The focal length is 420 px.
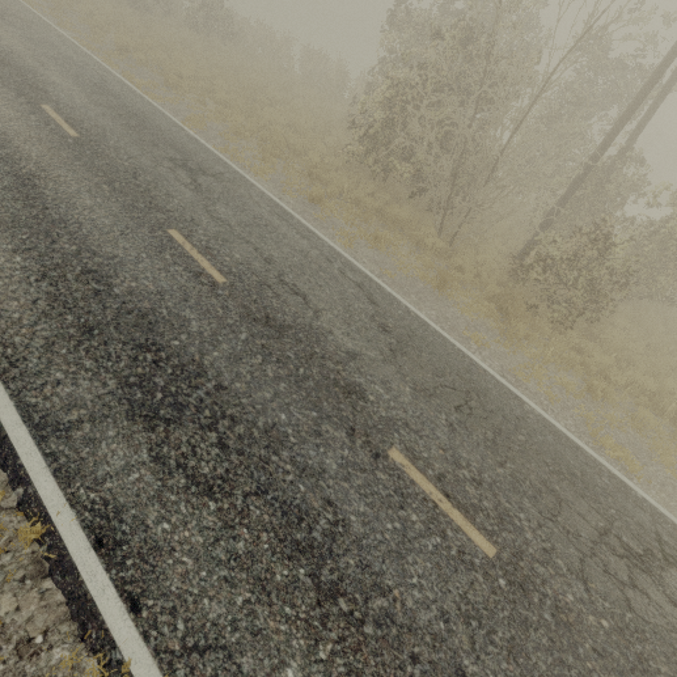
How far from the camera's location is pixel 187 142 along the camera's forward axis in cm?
1187

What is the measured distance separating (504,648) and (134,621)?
3710 mm

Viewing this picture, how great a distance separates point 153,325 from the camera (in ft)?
19.9

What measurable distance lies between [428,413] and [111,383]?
4.61 metres

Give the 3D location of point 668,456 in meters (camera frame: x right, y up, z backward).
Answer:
(6.57, -2.37, -8.56)

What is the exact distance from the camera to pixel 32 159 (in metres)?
8.27

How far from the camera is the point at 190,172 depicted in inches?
408

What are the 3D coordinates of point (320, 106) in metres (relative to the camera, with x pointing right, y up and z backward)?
(-0.90, 10.77, -19.97)

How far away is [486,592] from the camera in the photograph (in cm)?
474

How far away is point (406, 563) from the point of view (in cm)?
467

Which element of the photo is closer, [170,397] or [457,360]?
[170,397]

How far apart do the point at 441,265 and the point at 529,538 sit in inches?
318

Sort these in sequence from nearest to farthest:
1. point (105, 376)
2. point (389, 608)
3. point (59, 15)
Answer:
point (389, 608) < point (105, 376) < point (59, 15)

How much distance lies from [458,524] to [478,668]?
151 cm

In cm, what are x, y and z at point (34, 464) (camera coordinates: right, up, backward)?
(-315, -131, -417)

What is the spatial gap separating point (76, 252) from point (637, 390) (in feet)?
40.0

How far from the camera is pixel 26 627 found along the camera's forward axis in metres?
3.33

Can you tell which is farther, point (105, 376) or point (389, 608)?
point (105, 376)

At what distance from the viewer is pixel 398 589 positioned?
4423 millimetres

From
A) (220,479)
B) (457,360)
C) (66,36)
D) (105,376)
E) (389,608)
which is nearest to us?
(389,608)

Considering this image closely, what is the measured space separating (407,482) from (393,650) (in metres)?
1.93

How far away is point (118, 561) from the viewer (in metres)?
3.78

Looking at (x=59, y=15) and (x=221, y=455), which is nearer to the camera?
(x=221, y=455)
